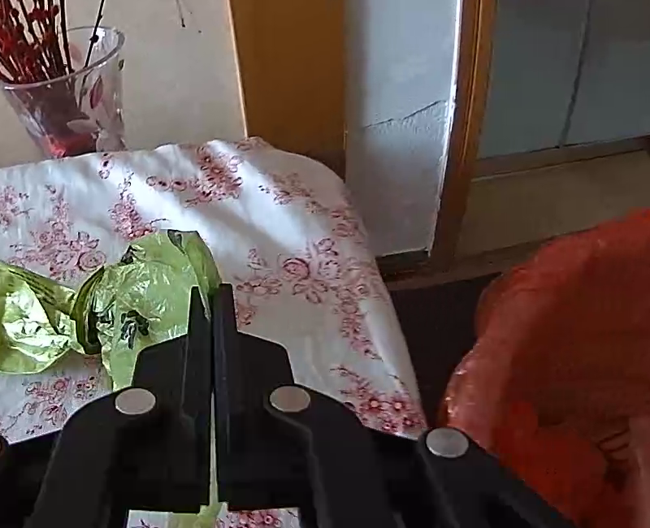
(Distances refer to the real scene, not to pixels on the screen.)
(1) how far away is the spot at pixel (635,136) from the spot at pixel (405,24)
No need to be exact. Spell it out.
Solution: Forty-five inches
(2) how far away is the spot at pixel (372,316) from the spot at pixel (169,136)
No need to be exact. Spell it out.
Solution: Twenty-five inches
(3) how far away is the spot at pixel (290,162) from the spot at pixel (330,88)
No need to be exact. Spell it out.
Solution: Nineteen inches
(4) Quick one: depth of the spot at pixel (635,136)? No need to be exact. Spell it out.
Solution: Fifty-five inches
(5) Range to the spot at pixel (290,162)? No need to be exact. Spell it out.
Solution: Twelve inches
